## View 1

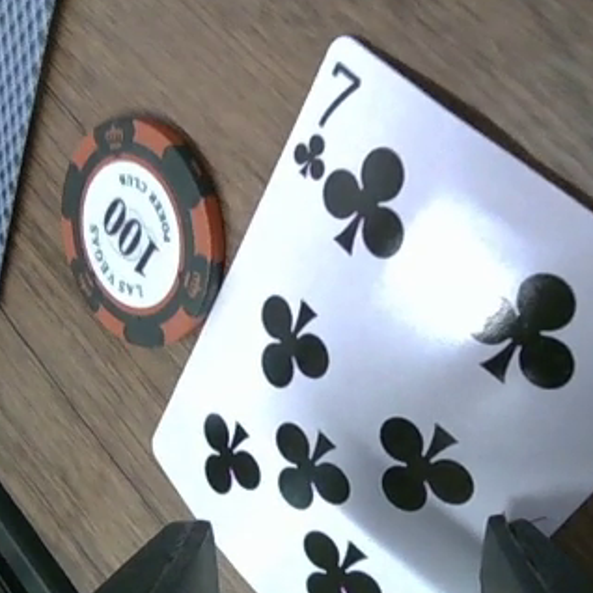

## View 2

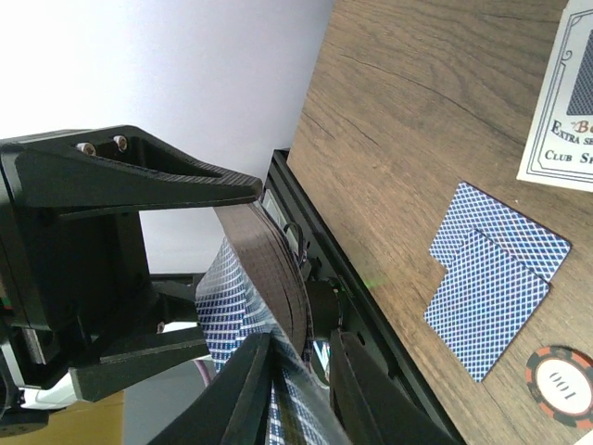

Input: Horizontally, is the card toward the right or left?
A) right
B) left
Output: A
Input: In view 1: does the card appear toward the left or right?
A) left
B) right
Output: B
